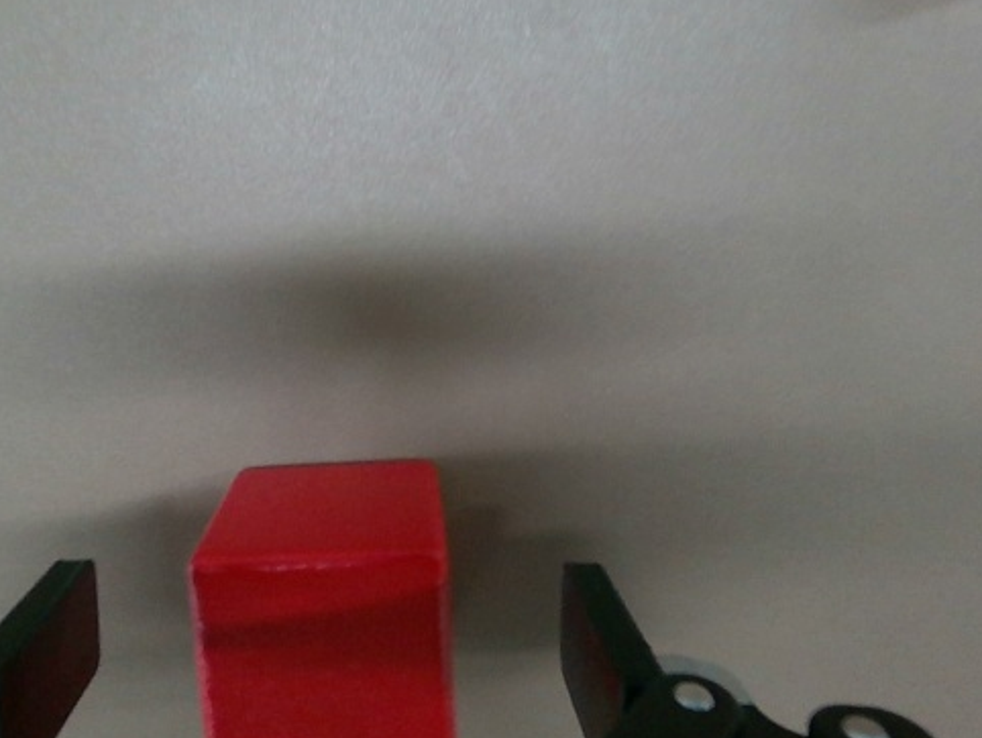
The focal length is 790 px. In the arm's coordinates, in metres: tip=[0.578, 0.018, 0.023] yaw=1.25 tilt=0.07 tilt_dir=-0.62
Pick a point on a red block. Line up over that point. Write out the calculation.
Red block: pixel (318, 569)
Where the gripper would land: (331, 580)
Gap right in the image ≈ 0.000 m
Gap up in the image ≈ 0.013 m
Image right, in the arm's axes = (cos(yaw), sin(yaw)) = (cos(1.25), sin(1.25)) = (0.315, 0.949)
Image up, in the arm's axes = (-sin(yaw), cos(yaw)) = (-0.949, 0.315)
Move = gap right × image right + gap up × image up = 0.000 × (0.315, 0.949) + 0.013 × (-0.949, 0.315) = (-0.012, 0.004) m
New position = tip + move = (0.578, 0.018) + (-0.012, 0.004) = (0.566, 0.022) m
Distance to move = √((-0.012)² + 0.004²) = 0.013 m
Lined up already (within 0.02 m)? 0.013 < 0.02, so yes
